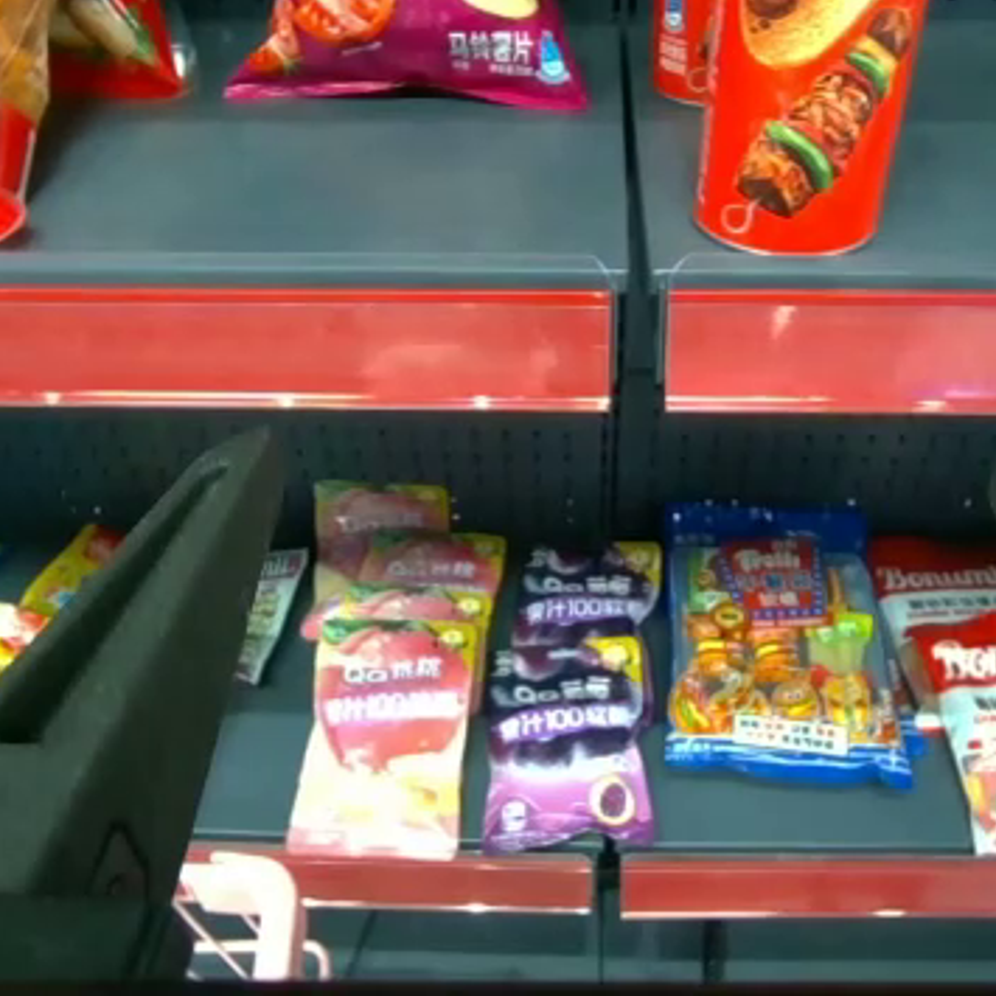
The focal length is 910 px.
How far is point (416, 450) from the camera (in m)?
0.73
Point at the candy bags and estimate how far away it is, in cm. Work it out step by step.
Location: (576, 730)
Opposite edges: (485, 694), (651, 700)
Apparent span = sqrt((651 - 485)^2 + (700 - 694)^2) = 166 px
Real span: about 11.8 cm
Distance = focal length * real span / apparent span = 910 * 11.8 / 166 = 64.7 cm
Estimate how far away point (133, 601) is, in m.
0.09
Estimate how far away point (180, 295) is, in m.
0.30
